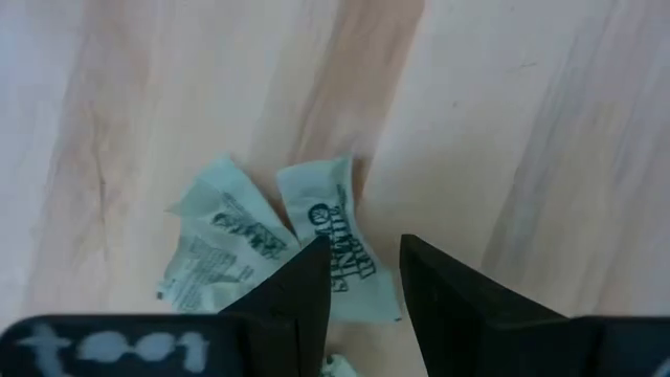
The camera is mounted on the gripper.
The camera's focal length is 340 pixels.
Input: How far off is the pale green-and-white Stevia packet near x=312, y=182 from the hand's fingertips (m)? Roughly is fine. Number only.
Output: 0.03
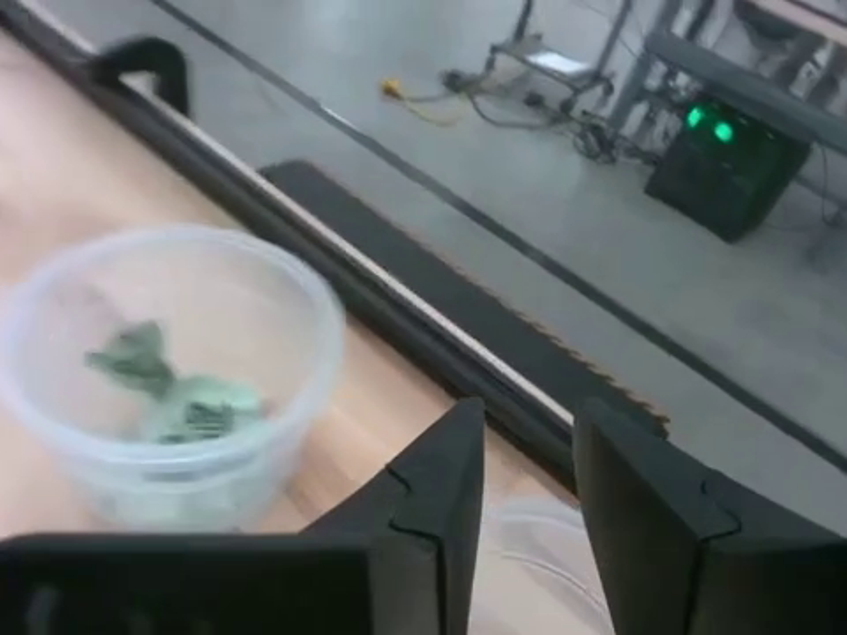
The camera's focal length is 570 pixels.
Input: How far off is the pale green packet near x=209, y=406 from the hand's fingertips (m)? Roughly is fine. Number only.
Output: 0.17
